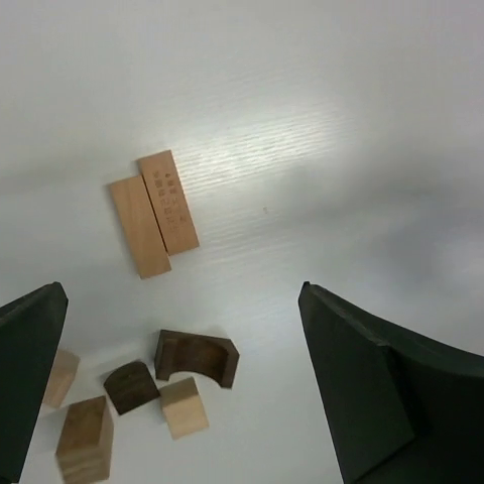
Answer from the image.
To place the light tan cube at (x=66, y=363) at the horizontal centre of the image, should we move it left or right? Right.
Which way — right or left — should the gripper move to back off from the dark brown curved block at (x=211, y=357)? Left.
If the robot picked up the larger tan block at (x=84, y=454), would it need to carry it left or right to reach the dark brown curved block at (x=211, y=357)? Right.
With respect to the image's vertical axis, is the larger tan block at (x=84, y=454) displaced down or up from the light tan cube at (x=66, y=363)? Down.
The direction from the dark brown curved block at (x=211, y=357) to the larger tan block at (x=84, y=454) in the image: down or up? Down.
